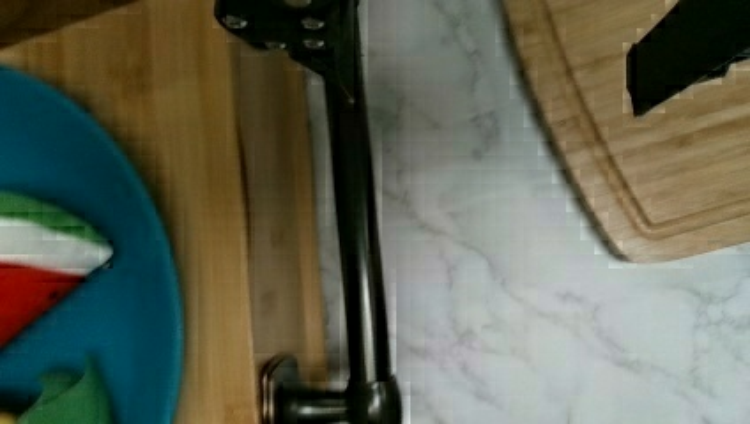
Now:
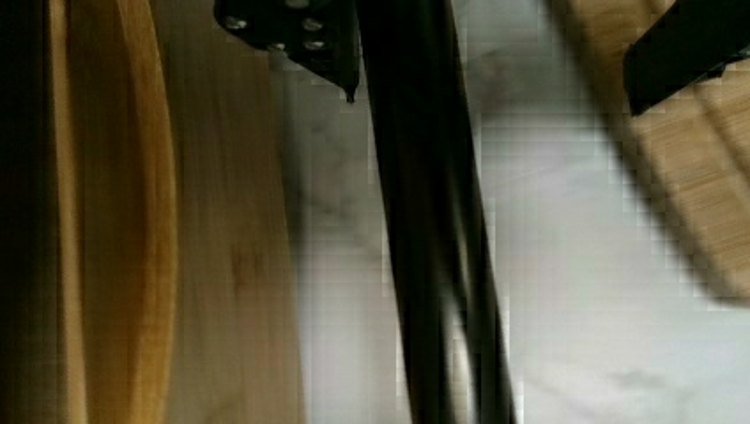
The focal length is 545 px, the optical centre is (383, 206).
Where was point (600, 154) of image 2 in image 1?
[560, 171]
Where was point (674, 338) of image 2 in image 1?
[592, 276]
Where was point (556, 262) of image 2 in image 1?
[530, 230]
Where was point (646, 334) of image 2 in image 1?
[576, 273]
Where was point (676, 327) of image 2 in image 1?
[593, 270]
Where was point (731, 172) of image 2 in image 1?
[627, 186]
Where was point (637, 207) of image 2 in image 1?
[578, 202]
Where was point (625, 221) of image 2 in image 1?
[570, 210]
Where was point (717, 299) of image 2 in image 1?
[615, 257]
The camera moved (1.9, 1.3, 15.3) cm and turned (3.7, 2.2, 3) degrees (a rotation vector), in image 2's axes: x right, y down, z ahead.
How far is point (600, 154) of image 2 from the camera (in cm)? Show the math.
Same point in image 1: (560, 171)
Lens distortion: small
With the camera's turn undone = (560, 171) rotated by (-3.7, -2.2, -3) degrees = (536, 198)
Shift in x = 536 - 600 = -64 px
Pixels from centre = 536 - 383 = 153 px
Depth = (focal length * move right - pixels from centre * move ahead) / shift = (545 * 1.9 - 153 * 15.3) / (-64) = (1035.5 - 2340.9) / (-64) = -1305.4 / (-64) = 20.4 cm
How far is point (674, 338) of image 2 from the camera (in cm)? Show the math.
Same point in image 1: (592, 276)
Lens distortion: small
With the camera's turn undone = (592, 276) rotated by (-3.7, -2.2, -3) degrees = (574, 300)
Shift in x = 574 - 674 = -100 px
Pixels from centre = 574 - 383 = 191 px
Depth = (focal length * move right - pixels from centre * move ahead) / shift = (545 * 1.9 - 191 * 15.3) / (-100) = (1035.5 - 2922.3) / (-100) = -1886.8 / (-100) = 18.9 cm
